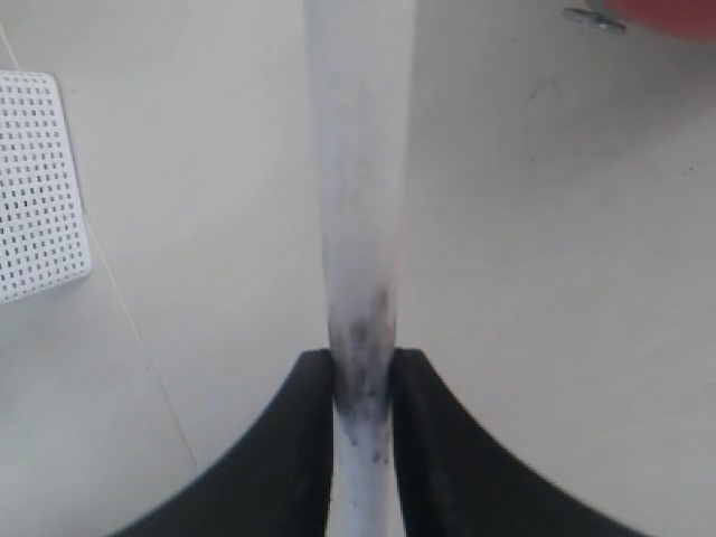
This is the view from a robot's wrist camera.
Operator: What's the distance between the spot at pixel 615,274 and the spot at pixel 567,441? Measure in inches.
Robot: 3.4
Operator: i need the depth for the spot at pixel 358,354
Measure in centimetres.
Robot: 10.7
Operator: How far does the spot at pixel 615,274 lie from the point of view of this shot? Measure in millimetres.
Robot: 235
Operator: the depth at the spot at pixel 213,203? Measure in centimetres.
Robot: 39.7
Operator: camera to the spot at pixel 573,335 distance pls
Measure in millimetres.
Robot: 252
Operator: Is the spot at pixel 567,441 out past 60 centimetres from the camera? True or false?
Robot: false
